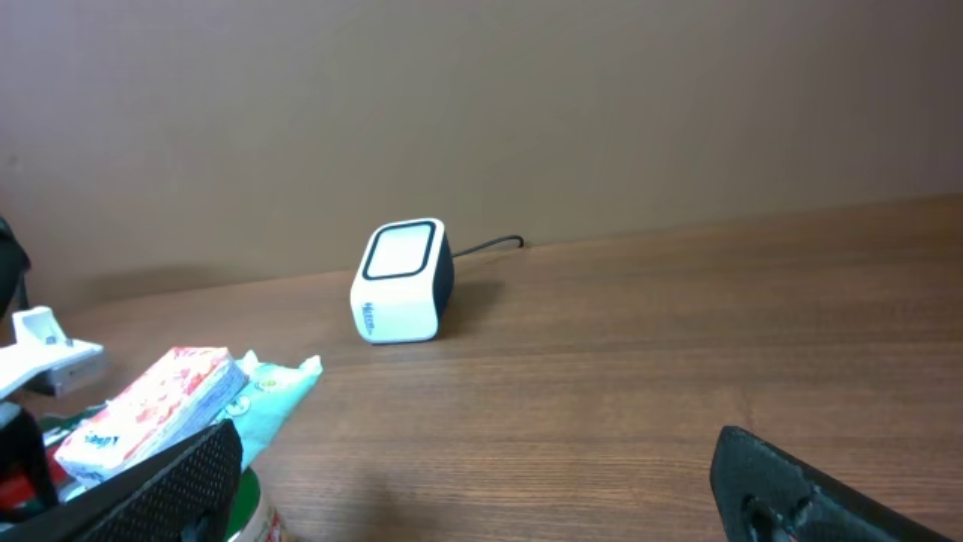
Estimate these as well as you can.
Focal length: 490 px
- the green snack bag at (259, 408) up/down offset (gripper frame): down 10.3 cm
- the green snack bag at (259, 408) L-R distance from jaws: left 11.6 cm
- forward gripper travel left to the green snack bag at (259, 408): 13.1 cm
